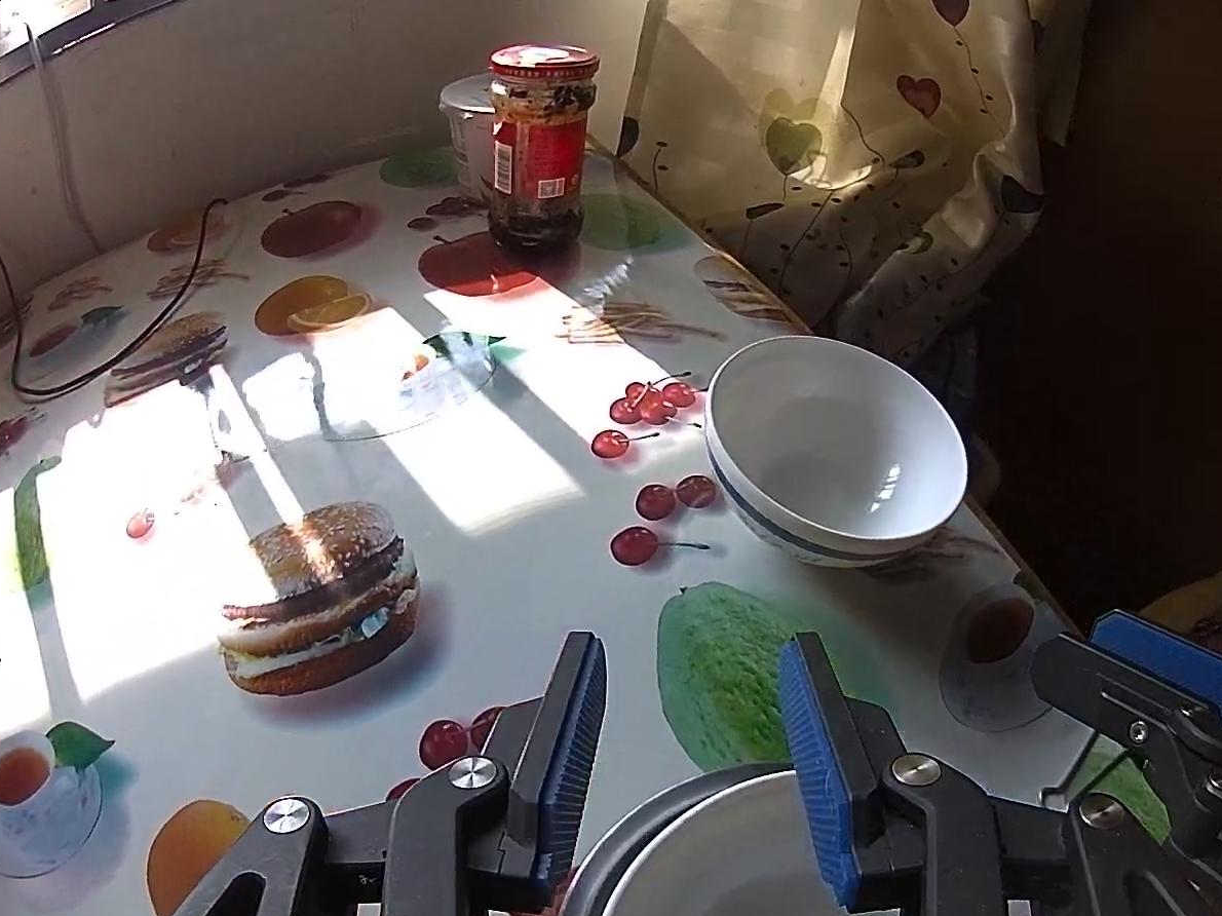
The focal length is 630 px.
the white bowl @ <836, 458> breadth ... 0.110 meters
distance between the white bowl @ <836, 458> and the red-lidded jar @ <539, 83> ... 0.267 meters
the white bowl @ <836, 458> range from camera ... 0.289 meters
the red-lidded jar @ <539, 83> camera distance ... 0.300 meters
